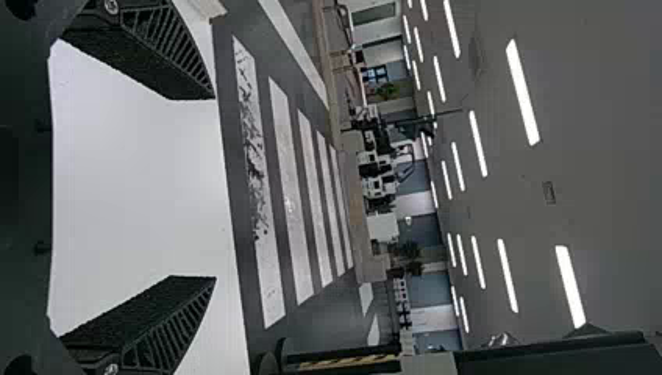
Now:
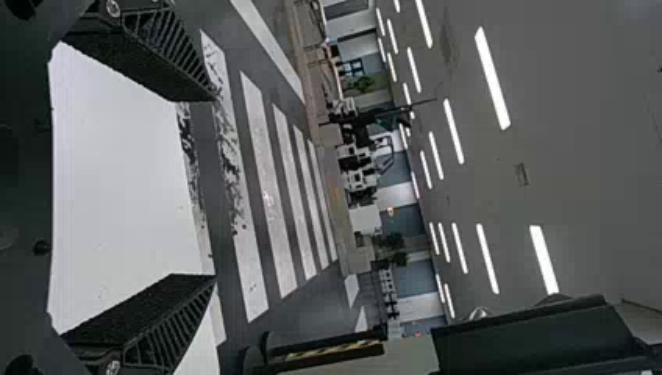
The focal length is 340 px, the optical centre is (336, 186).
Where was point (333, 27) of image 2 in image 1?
[359, 33]
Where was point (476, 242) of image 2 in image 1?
[496, 258]
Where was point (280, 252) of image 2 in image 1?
[298, 258]
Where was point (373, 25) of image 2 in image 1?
[400, 32]
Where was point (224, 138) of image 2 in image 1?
[250, 143]
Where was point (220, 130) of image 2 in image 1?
[247, 135]
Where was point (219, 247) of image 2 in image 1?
[241, 253]
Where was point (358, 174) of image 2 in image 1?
[377, 181]
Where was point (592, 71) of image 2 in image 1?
[633, 90]
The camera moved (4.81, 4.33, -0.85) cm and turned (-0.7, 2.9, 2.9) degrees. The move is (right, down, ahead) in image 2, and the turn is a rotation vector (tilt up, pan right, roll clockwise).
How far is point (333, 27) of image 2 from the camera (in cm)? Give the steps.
Match in image 1: (359, 33)
Lens distortion: small
Corrected for the turn = (359, 33) rotated by (0.7, -2.9, -2.9) degrees = (334, 28)
Disparity in x = 334 − 333 = 1 px, too small to triangulate
Depth by eye ≈ 1405.5 cm
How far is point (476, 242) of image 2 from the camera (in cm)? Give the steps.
Match in image 1: (496, 258)
Lens distortion: small
Corrected for the turn = (496, 258) rotated by (0.7, -2.9, -2.9) degrees = (478, 245)
Disparity in y = 245 − 242 = 3 px, too small to triangulate
Depth by eye ≈ 667.0 cm
